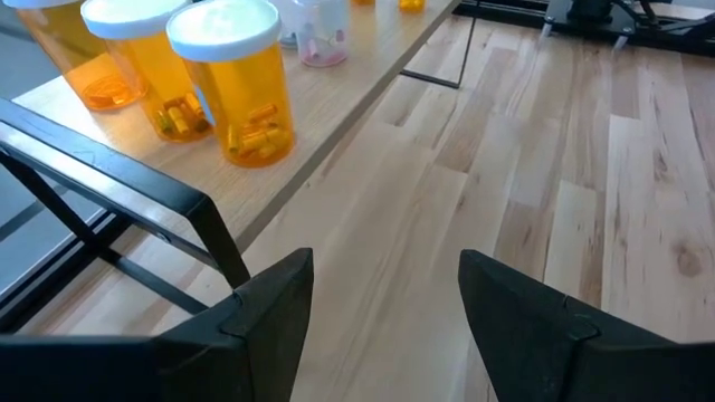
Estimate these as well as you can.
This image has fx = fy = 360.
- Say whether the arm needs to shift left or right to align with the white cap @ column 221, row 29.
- Left.
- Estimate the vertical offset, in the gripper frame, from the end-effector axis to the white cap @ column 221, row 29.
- Up 2.8 in.
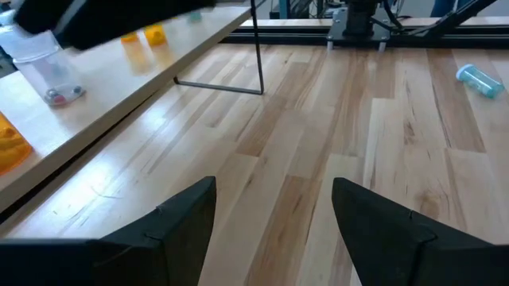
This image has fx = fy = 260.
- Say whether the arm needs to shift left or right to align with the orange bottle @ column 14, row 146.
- Left.
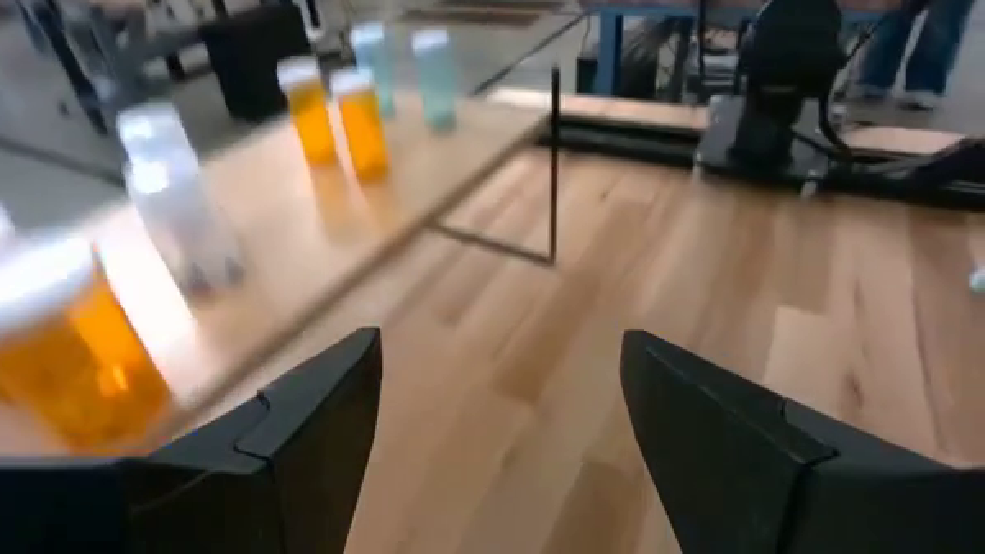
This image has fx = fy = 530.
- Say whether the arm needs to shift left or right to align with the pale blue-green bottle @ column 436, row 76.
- Left.
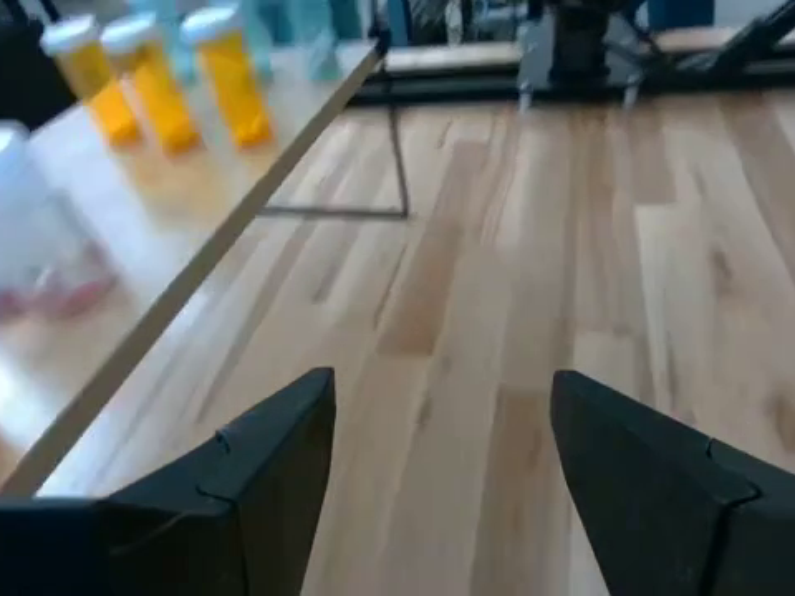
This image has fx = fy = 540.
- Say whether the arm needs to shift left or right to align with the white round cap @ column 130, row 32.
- Left.
